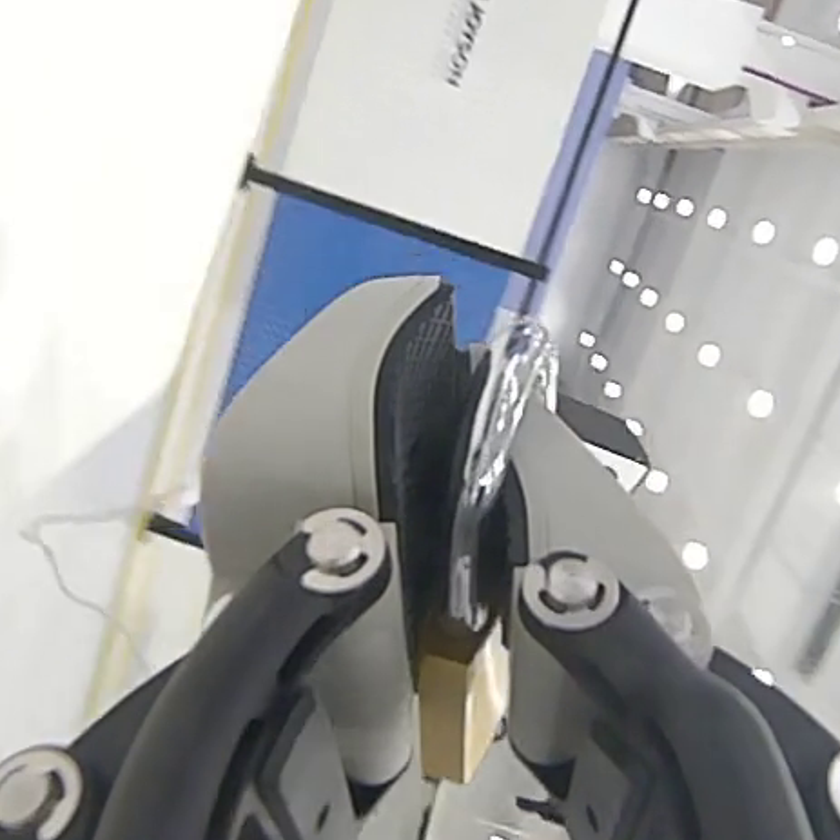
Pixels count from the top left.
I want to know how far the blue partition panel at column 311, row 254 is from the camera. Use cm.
The blue partition panel at column 311, row 254 sits about 308.6 centimetres away.
